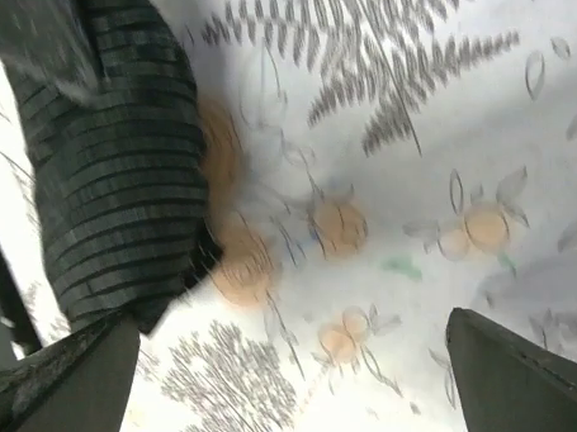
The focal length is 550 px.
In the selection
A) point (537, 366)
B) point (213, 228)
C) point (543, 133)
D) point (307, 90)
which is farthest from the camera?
point (213, 228)

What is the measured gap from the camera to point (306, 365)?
185 mm

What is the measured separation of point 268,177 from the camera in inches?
7.05

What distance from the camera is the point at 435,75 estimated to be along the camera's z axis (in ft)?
0.495

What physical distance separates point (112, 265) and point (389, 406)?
98 mm

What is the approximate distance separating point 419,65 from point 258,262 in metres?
0.081

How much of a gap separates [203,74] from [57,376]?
0.113m

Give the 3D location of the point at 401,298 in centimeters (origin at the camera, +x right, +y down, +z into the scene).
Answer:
(3.5, 2.5, 16.6)

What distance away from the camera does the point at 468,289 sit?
157 millimetres

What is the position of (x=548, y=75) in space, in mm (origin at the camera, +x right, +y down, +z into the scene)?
(65, -35, 139)

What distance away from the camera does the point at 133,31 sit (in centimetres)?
15.5

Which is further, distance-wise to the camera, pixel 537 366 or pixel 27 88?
pixel 27 88

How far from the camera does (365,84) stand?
16.0 cm

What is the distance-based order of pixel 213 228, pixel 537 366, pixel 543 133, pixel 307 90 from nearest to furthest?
pixel 537 366, pixel 543 133, pixel 307 90, pixel 213 228

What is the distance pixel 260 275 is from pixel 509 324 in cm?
8.1

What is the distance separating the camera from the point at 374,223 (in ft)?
0.545

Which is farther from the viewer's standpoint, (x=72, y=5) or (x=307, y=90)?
(x=307, y=90)

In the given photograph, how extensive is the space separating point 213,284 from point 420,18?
10.9 cm

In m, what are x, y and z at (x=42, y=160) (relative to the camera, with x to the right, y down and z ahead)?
(-0.073, -0.016, 0.164)

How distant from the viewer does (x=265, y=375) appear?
194mm

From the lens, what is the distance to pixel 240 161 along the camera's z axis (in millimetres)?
182

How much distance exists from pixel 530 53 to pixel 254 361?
13.1 cm

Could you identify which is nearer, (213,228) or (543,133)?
(543,133)
